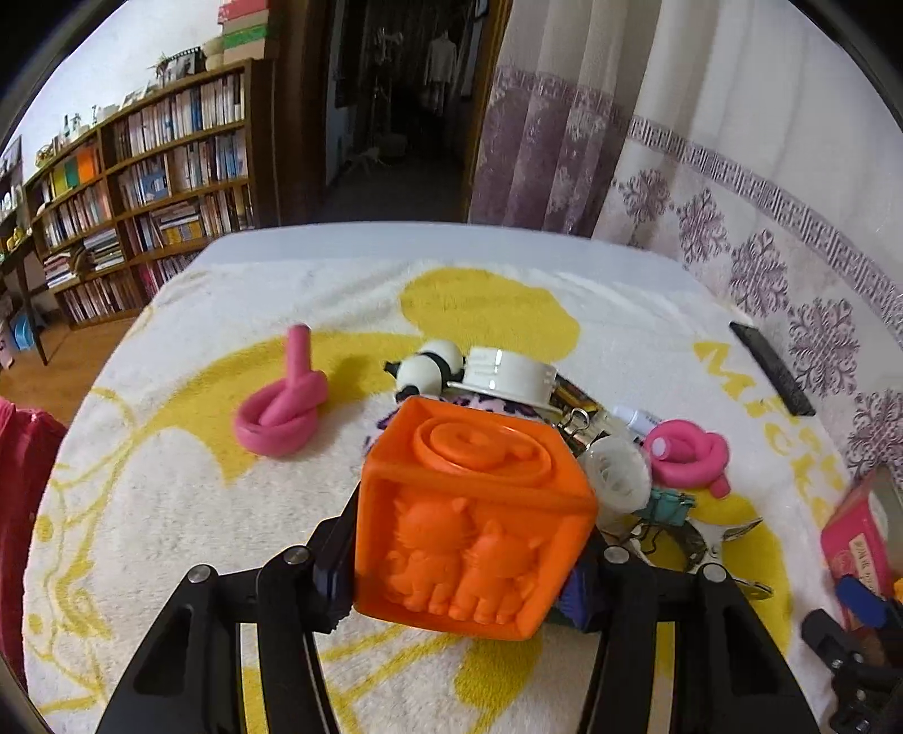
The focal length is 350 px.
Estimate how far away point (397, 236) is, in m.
0.40
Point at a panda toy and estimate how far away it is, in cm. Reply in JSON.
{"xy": [424, 373], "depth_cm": 19.7}
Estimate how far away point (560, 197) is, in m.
0.56
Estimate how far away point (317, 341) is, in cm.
23.7
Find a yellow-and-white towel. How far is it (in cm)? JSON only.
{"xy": [170, 457], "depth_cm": 15.5}
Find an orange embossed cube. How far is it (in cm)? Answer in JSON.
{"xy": [478, 508], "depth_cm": 7.0}
